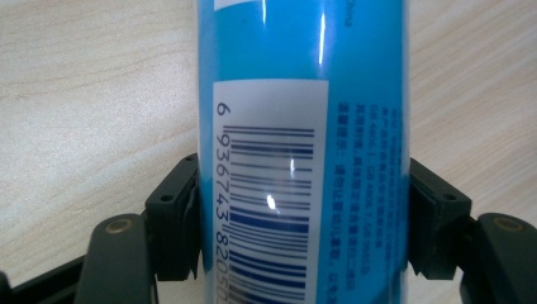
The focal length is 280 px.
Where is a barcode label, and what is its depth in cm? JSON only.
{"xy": [269, 127], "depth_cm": 5.7}
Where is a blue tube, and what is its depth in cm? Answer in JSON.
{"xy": [304, 158], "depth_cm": 5.7}
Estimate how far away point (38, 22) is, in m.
0.092
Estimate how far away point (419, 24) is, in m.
0.123
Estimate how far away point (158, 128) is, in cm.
10.3
